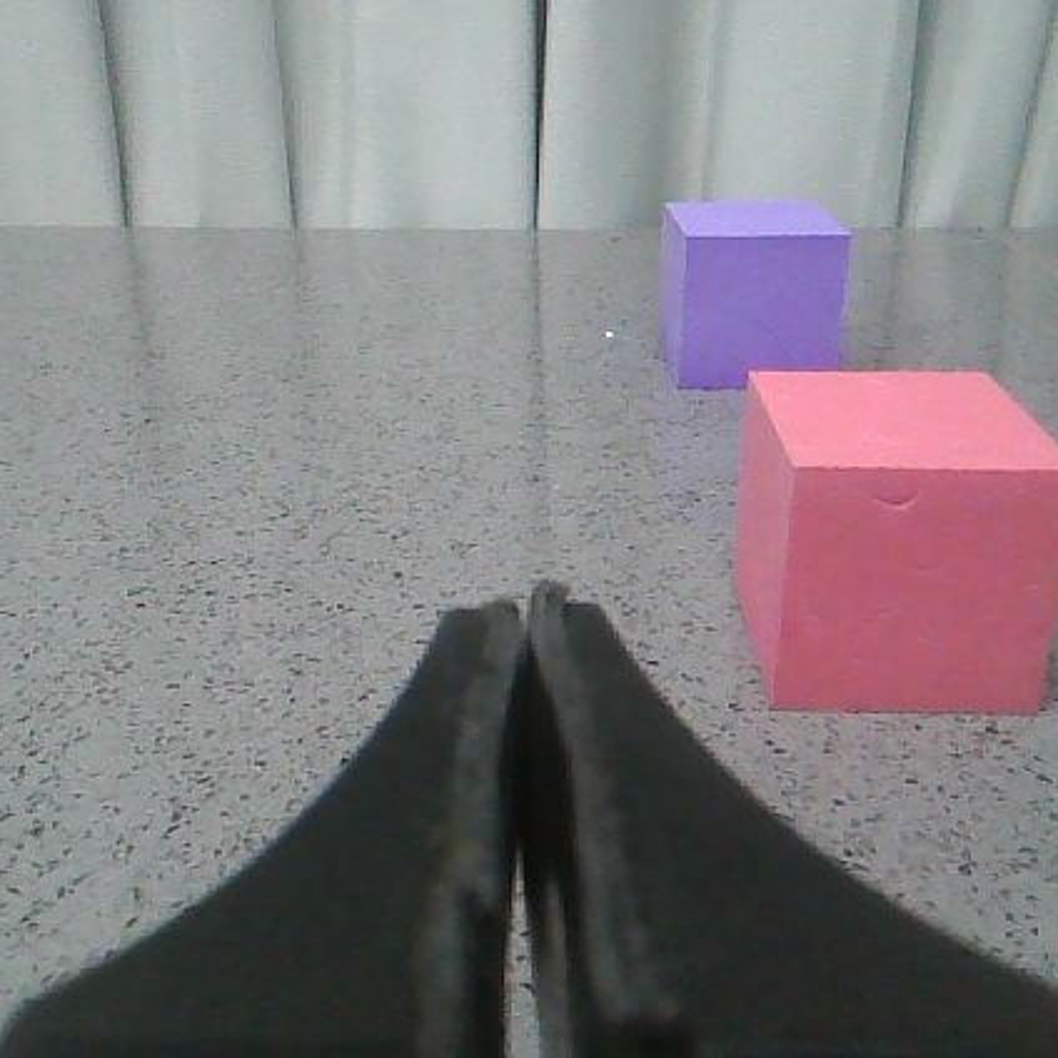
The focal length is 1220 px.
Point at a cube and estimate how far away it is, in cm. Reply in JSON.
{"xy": [909, 502], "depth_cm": 25.5}
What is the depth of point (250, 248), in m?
0.682
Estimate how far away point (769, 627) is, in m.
0.279
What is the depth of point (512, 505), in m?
0.376
